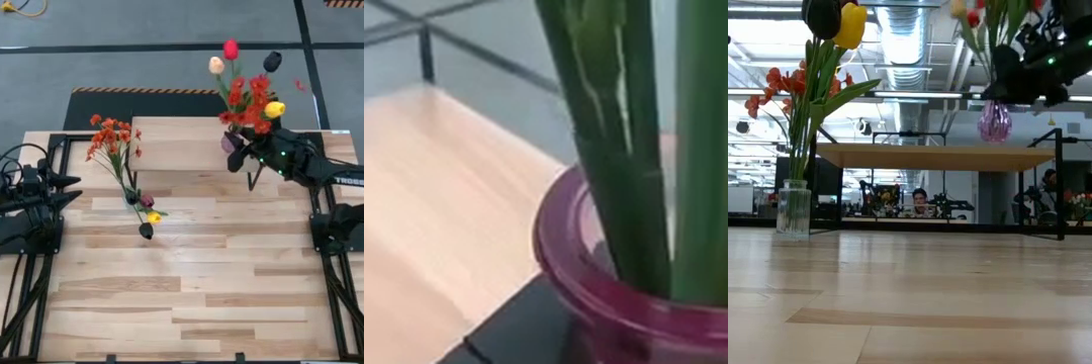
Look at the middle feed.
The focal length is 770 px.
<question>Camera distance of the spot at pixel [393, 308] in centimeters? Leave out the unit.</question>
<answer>27.0</answer>
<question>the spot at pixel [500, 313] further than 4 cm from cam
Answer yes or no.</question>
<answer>yes</answer>
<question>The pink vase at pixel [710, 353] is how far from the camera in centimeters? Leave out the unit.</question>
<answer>7.7</answer>
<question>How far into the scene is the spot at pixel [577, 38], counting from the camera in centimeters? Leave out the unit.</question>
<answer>7.9</answer>
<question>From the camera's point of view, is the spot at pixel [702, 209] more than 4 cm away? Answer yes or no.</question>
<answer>yes</answer>
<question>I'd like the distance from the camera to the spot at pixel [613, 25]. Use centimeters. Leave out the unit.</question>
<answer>7.7</answer>
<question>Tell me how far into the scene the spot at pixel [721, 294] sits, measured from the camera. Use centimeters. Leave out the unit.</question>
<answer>8.4</answer>
